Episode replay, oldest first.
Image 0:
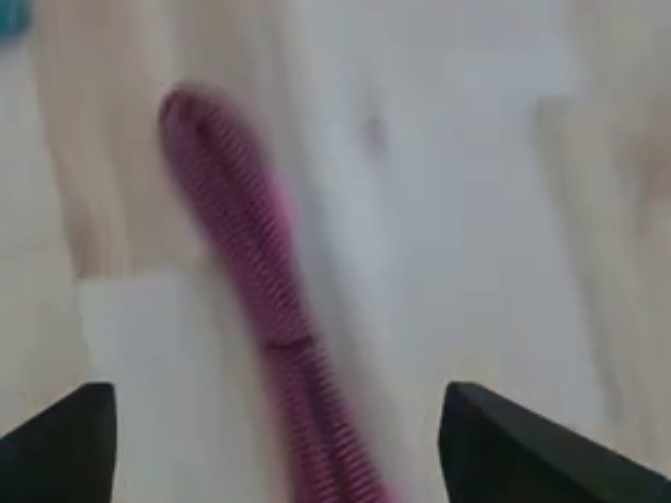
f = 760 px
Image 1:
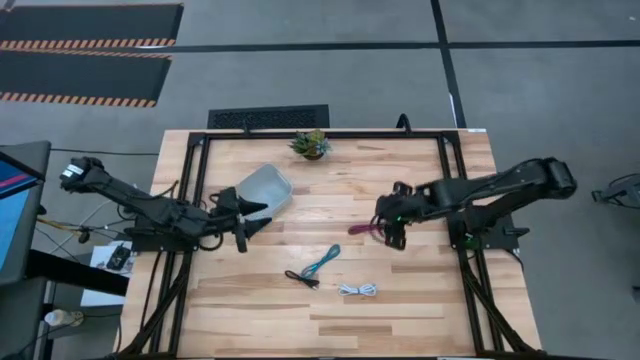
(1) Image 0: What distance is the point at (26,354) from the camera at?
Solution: Close to 21.8 cm.
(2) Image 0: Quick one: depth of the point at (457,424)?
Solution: Somewhere near 10.3 cm.
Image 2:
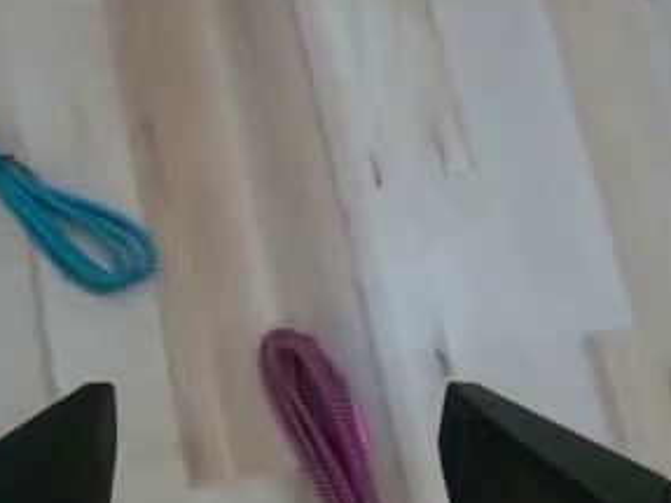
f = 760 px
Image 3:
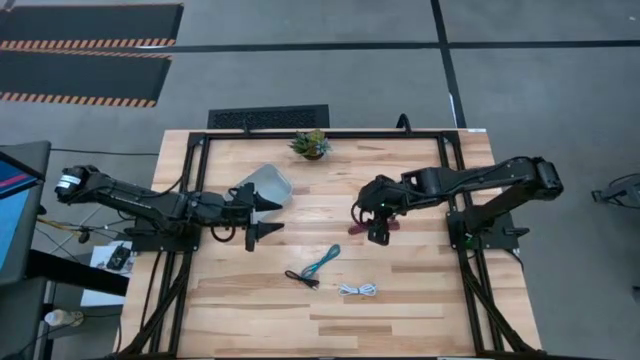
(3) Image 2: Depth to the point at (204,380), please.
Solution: I'd say 28.2 cm.
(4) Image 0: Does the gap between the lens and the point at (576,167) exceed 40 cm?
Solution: no
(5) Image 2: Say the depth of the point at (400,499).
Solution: About 28.0 cm.
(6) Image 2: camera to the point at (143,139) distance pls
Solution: About 29.8 cm.
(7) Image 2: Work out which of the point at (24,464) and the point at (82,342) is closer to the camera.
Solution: That would be the point at (24,464).
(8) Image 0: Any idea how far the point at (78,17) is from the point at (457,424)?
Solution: Roughly 18.8 cm.
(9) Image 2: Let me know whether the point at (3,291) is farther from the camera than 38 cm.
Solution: no
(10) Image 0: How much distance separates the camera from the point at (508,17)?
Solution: It's about 26.1 cm away.
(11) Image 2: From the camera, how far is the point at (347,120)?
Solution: Estimated at 30.8 cm.
